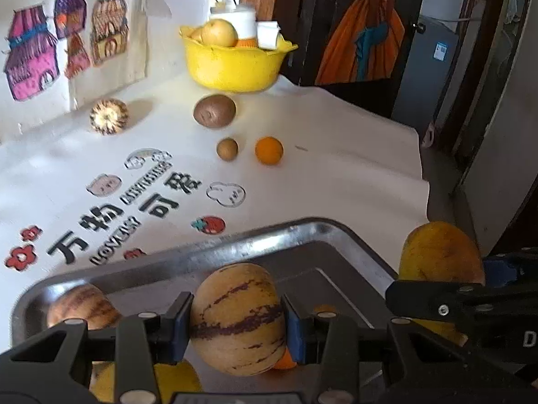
In a mirrored copy of this image, which would be further left, the kiwi or the striped ball?
=> The kiwi.
Taking error as where the robot ended minus where it should be, in image x increasing rightward: if it should be at the striped ball but ended at the small brown fruit near 227,148, is the error positive or negative?
=> Positive.
In a depth map where nearer surfaces are rendered brighter, which of the small brown fruit near 227,148 or the melon would appear darker?
=> The small brown fruit.
